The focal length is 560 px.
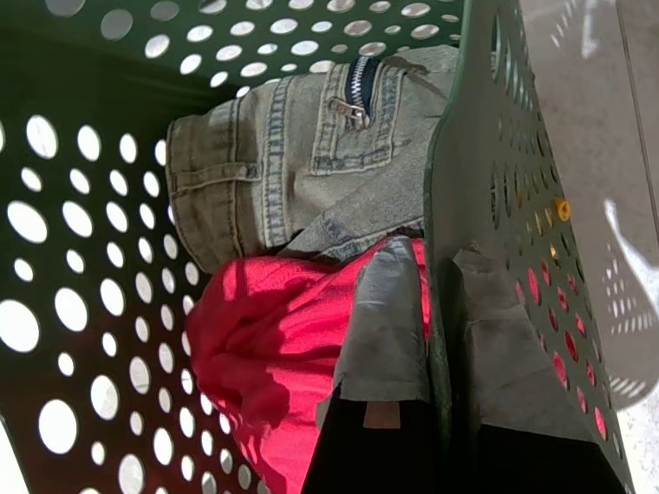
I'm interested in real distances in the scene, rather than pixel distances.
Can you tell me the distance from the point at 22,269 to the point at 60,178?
3.9 centimetres

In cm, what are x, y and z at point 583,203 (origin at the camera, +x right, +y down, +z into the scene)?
(22.8, -3.9, 48.1)

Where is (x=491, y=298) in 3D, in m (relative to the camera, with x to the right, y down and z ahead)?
(0.030, 0.010, 0.100)

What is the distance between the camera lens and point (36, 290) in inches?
8.99

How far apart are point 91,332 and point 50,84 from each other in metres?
0.101

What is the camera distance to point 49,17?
229 millimetres

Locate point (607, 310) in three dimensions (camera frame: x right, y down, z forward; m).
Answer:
(0.257, 0.059, 0.489)

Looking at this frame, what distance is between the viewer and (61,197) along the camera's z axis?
0.784ft

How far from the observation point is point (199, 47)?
0.940ft

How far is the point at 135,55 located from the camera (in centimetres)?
26.3

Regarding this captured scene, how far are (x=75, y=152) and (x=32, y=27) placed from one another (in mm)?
50

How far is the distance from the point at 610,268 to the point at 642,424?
0.545 feet

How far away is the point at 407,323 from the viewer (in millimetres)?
101

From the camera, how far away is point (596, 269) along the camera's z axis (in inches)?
19.14

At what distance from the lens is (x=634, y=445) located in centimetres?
51.1

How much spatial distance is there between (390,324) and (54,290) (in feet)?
0.581

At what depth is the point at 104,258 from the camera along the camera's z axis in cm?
25.2
